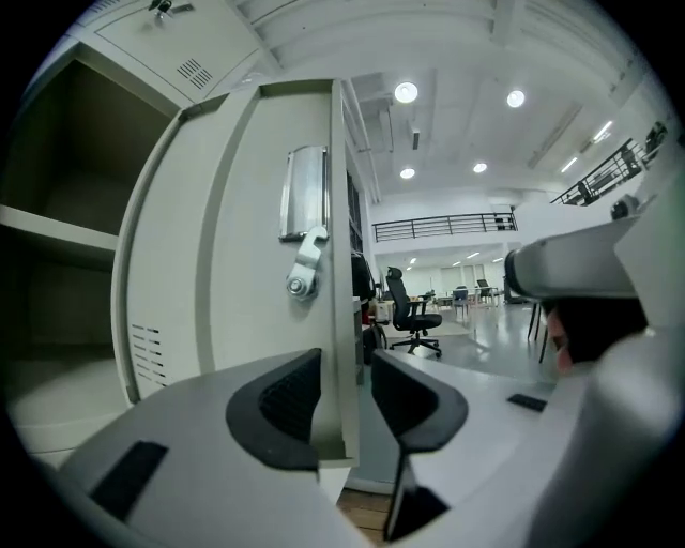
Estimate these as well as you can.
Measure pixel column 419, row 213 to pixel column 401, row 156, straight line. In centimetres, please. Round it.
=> Roughly 223 cm in a straight line.
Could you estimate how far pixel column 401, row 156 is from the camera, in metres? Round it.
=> Estimated at 4.36 m.
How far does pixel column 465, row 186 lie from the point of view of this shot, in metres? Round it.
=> The depth is 5.22 m.
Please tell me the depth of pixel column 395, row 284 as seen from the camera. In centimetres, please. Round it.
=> 205 cm from the camera.
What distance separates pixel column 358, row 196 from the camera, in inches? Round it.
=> Around 214 in.
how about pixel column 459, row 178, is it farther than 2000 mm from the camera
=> yes
